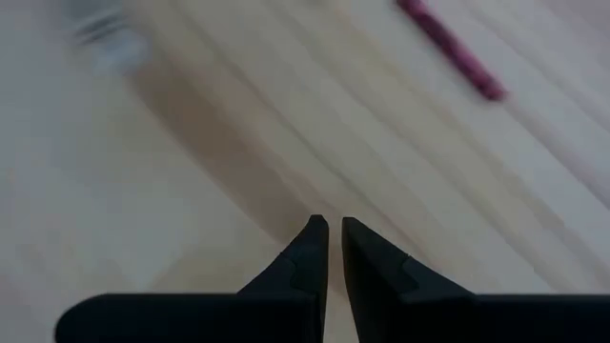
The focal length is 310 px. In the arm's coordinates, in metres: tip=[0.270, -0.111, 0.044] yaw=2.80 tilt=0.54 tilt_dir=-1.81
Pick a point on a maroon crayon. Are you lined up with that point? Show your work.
Maroon crayon: pixel (448, 48)
Where the gripper would land: (335, 228)
Error right in the image ≈ 0.063 m
Error up in the image ≈ 0.095 m
Image right, in the arm's axes = (cos(yaw), sin(yaw)) = (cos(2.80), sin(2.80)) = (-0.942, 0.335)
Image up, in the arm's axes = (-sin(yaw), cos(yaw)) = (-0.335, -0.942)
Move = error right × image right + error up × image up = 0.063 × (-0.942, 0.335) + 0.095 × (-0.335, -0.942) = (-0.091, -0.068) m
New position = tip + move = (0.270, -0.111) + (-0.091, -0.068) = (0.179, -0.179) m
Distance to move = √((-0.091)² + (-0.068)²) = 0.114 m
Lined up (within 0.02 m)? 0.114 ≥ 0.02, so no
